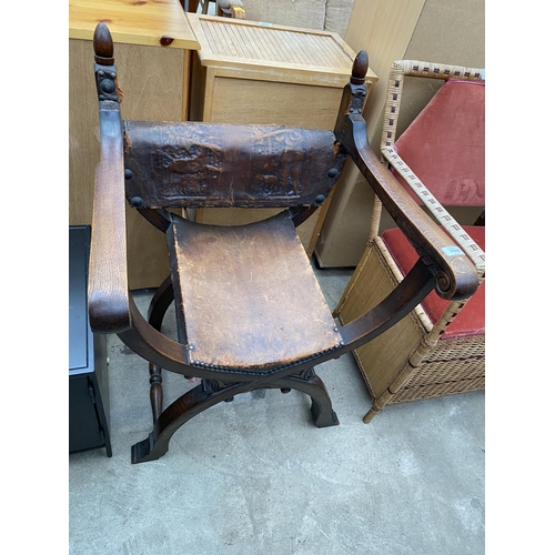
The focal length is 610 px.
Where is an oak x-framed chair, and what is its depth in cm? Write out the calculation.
Pixel: (239, 263)
Edge pixels: (99, 170), (382, 330)
Size in the image = sqrt((382 - 99)^2 + (330 - 170)^2) = 325 px
Real size: about 67.0 cm
Distance from the camera = focal length * real size / size in the image = 610 * 67.0 / 325 = 125.8 cm
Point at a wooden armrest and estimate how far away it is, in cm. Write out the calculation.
Pixel: (400, 200)
Edge pixels: (342, 98), (462, 298)
Size in the image = sqrt((462 - 342)^2 + (298 - 98)^2) = 233 px
Real size: about 44.4 cm
Distance from the camera = focal length * real size / size in the image = 610 * 44.4 / 233 = 116.2 cm
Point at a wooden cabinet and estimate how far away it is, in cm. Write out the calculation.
Pixel: (266, 87)
Edge pixels: (264, 24), (309, 253)
Size in the image = sqrt((309 - 264)^2 + (253 - 24)^2) = 233 px
Real size: about 55.4 cm
Distance from the camera = focal length * real size / size in the image = 610 * 55.4 / 233 = 145.0 cm
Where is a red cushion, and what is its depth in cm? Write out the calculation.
Pixel: (448, 144)
Edge pixels: (444, 205), (454, 80)
Size in the image = sqrt((454 - 444)^2 + (205 - 80)^2) = 125 px
Real size: about 30.7 cm
Distance from the camera = focal length * real size / size in the image = 610 * 30.7 / 125 = 149.8 cm
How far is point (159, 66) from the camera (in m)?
1.307
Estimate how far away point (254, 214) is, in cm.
166.6
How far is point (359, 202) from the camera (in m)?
1.751
